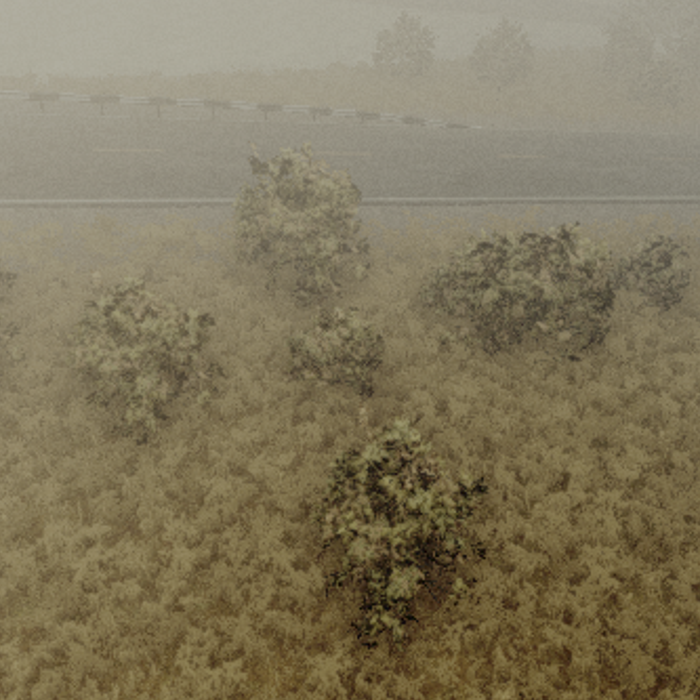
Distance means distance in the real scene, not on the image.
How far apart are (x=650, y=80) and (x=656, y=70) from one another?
2.09ft

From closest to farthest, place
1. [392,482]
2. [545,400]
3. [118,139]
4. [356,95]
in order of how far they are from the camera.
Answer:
1. [392,482]
2. [545,400]
3. [118,139]
4. [356,95]

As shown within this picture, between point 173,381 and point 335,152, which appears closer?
point 173,381

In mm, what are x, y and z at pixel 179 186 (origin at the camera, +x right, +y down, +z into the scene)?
(-5345, -5391, 22553)

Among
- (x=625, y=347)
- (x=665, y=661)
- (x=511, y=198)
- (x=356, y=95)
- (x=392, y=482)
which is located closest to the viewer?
(x=392, y=482)

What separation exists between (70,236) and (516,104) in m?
21.3

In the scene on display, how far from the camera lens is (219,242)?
65.3ft

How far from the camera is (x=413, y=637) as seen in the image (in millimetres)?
11205

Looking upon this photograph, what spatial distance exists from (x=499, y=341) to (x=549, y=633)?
714 centimetres

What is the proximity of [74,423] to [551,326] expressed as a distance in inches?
399

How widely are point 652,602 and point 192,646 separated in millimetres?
7363

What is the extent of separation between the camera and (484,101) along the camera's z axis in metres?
31.5

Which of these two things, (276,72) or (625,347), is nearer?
(625,347)

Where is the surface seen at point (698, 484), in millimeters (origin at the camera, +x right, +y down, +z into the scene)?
(7080, 2731, 12970)

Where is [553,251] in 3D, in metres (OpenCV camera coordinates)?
(4.88, -2.37, 15.35)

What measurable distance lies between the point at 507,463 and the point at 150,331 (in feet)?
24.1

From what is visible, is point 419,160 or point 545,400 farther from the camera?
point 419,160

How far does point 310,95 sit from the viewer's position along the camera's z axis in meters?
30.4

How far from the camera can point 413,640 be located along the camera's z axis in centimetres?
1118

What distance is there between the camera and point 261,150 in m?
25.1

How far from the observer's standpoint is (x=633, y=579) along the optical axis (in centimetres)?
1195
